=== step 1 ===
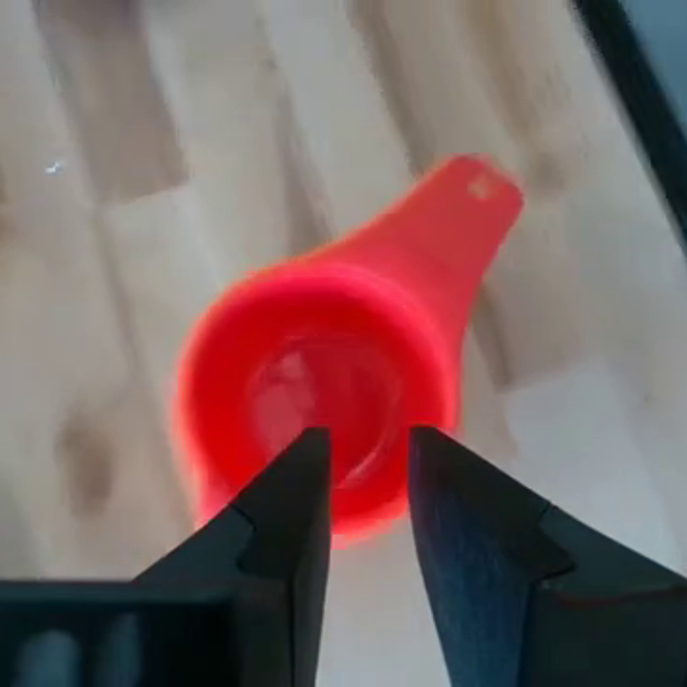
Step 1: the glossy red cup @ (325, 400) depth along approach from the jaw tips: 10 centimetres.
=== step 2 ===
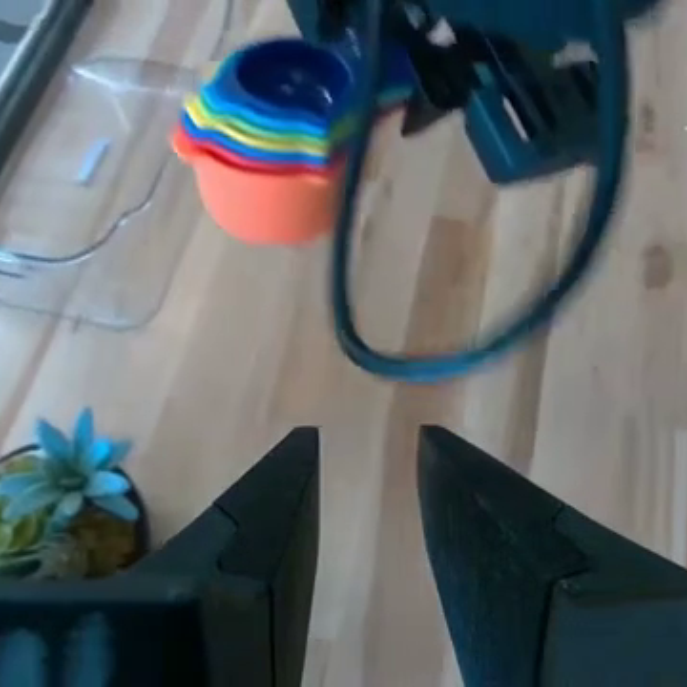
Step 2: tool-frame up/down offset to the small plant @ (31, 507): Down 10 centimetres.
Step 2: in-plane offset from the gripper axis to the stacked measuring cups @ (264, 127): Left 3 centimetres and up 5 centimetres.
